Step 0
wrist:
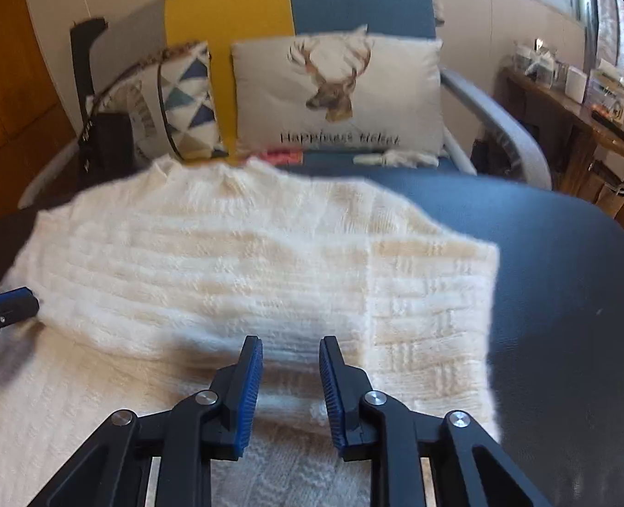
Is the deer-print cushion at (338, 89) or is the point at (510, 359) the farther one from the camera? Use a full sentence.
Of the deer-print cushion at (338, 89) and the point at (510, 359), the camera is farther from the deer-print cushion at (338, 89).
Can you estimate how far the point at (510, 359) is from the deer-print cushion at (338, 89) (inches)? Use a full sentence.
Measured point to point, the deer-print cushion at (338, 89) and the point at (510, 359) are 22.9 inches apart.
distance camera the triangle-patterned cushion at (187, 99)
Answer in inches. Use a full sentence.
In this image, the depth of the triangle-patterned cushion at (187, 99) is roughly 22.8 inches.
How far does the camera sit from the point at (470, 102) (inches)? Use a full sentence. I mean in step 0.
The camera is separated from the point at (470, 102) by 18.3 inches.
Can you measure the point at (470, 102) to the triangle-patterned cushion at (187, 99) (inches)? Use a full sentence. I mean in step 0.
A straight line from the point at (470, 102) to the triangle-patterned cushion at (187, 99) would be 25.8 inches long.
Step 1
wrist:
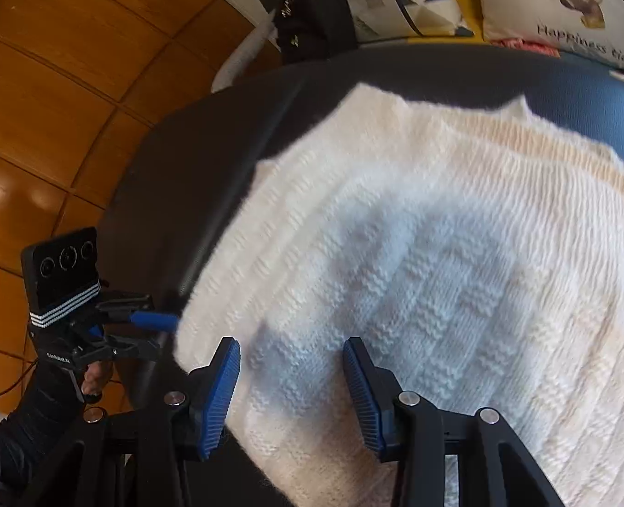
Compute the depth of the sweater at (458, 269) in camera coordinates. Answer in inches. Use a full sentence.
Measured from the camera, the sweater at (458, 269) is 4.9 inches away.
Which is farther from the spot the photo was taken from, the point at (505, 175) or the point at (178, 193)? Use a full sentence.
Of the point at (505, 175) and the point at (178, 193), the one farther from the camera is the point at (178, 193).
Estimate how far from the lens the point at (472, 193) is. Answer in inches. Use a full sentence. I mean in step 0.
From the lens, the point at (472, 193) is about 9.4 inches away.
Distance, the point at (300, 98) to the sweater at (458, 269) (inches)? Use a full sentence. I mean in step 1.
The 3D distance between the point at (300, 98) and the sweater at (458, 269) comes to 9.7 inches.
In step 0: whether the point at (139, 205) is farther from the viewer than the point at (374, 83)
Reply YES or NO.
NO
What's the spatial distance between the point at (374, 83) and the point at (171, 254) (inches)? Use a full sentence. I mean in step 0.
The distance separating the point at (374, 83) and the point at (171, 254) is roughly 22.0 inches.
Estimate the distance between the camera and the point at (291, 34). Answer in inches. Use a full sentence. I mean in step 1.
The point at (291, 34) appears at a camera distance of 22.5 inches.
